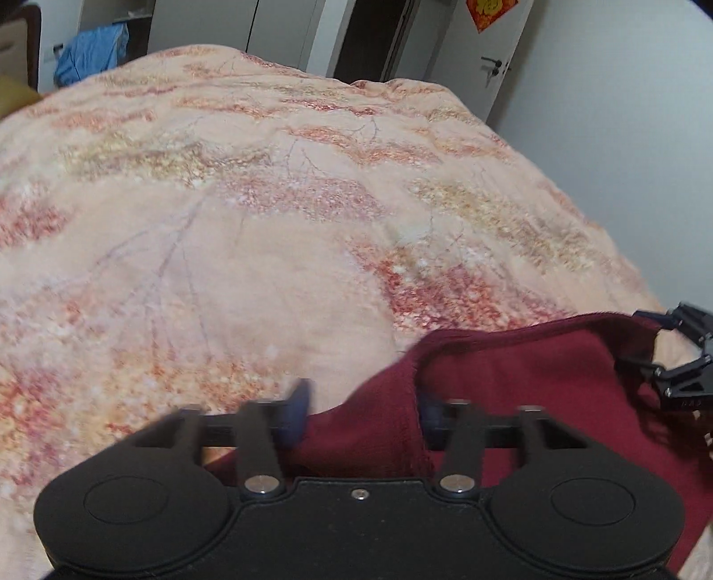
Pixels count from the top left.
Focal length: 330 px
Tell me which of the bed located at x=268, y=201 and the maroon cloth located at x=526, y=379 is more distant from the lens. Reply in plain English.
The bed is more distant.

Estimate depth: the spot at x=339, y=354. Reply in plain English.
Approximately 208 mm.

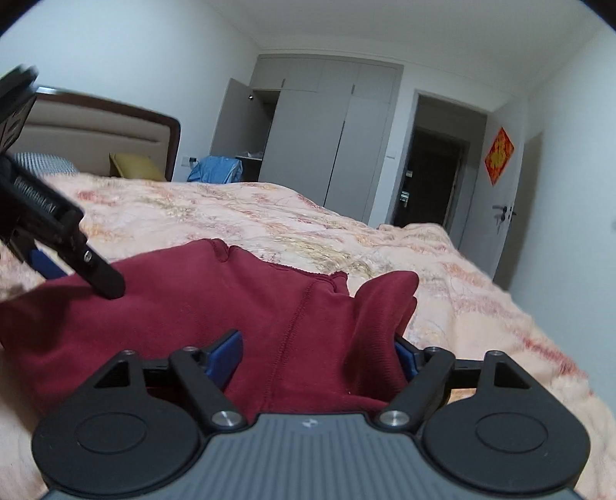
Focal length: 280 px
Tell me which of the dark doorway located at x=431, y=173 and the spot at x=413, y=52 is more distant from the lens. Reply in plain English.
The dark doorway located at x=431, y=173 is more distant.

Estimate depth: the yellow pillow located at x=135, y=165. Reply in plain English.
Approximately 1587 mm.

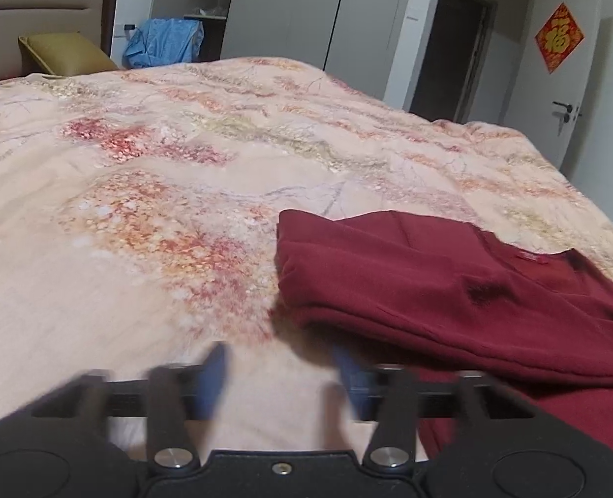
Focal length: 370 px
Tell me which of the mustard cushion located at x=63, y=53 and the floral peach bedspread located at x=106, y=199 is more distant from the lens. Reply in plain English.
The mustard cushion is more distant.

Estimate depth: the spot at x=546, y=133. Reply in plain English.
Approximately 1959 mm.

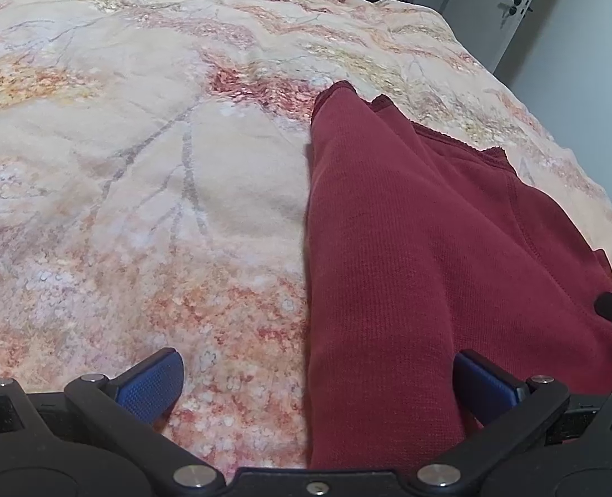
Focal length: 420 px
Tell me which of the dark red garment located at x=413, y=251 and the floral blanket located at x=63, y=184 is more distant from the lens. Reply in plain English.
The floral blanket is more distant.

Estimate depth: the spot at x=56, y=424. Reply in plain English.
Approximately 78 mm.

